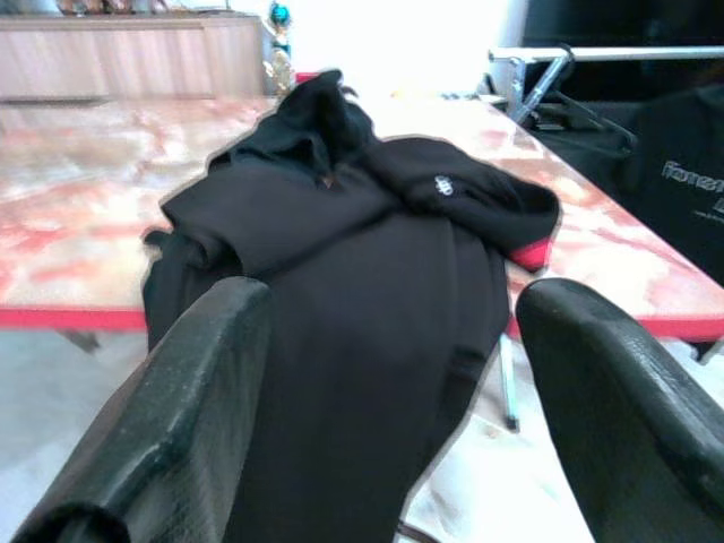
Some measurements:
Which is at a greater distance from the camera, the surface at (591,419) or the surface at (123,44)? the surface at (123,44)
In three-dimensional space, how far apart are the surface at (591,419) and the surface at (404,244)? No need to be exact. 25 cm
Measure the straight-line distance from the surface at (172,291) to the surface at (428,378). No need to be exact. 16 cm
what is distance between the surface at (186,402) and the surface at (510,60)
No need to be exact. 107 cm
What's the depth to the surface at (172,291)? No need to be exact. 28 cm
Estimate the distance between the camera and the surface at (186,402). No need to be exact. 6 cm
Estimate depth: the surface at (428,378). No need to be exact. 27 cm
